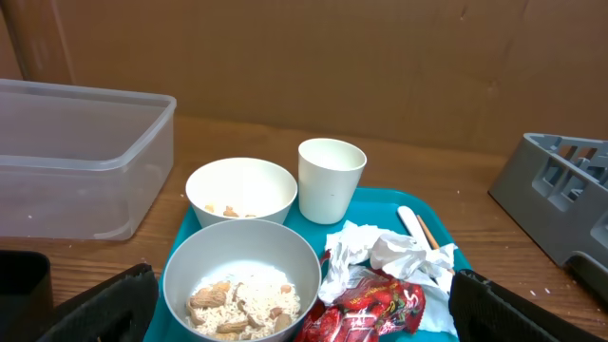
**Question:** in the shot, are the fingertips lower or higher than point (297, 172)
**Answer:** lower

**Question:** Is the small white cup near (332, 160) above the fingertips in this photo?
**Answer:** yes

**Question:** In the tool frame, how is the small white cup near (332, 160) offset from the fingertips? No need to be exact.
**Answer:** 35 millimetres to the right, 83 millimetres down and 277 millimetres forward

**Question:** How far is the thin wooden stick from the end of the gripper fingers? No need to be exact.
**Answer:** 325 millimetres

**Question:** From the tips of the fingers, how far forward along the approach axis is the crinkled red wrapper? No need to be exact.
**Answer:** 79 millimetres

